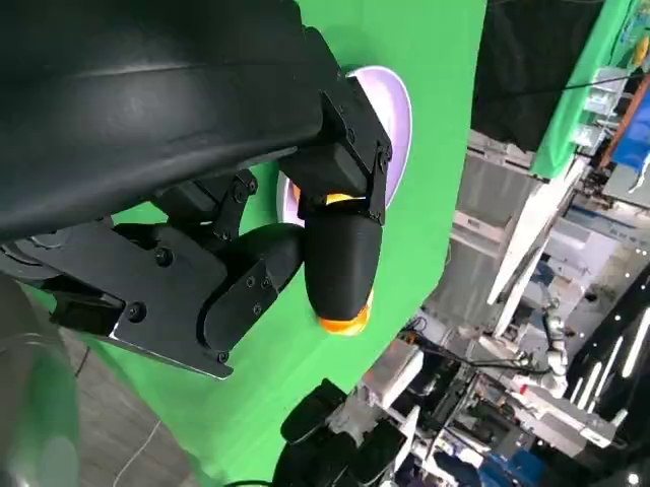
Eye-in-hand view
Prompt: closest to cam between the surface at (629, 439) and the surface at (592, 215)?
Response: The surface at (629, 439) is nearer the lens.

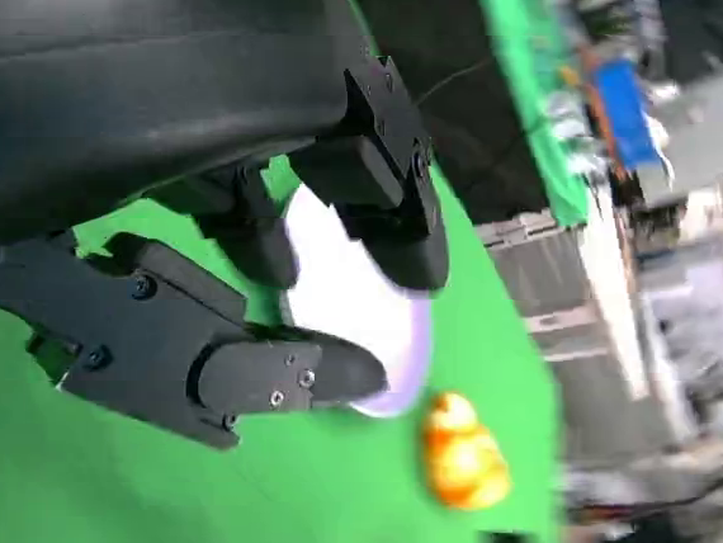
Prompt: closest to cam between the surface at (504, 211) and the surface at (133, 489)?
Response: The surface at (133, 489) is nearer the lens.

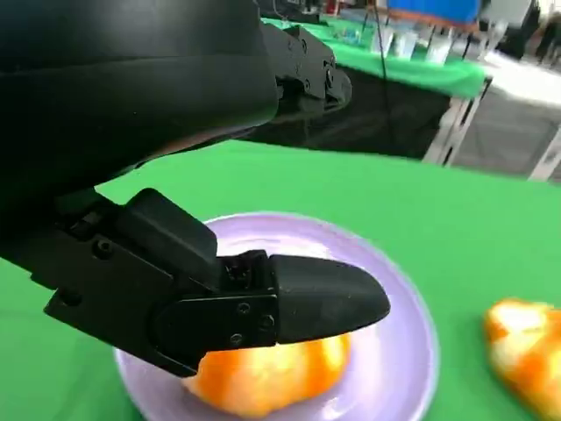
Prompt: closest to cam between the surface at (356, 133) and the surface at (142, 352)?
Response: The surface at (142, 352) is nearer the lens.

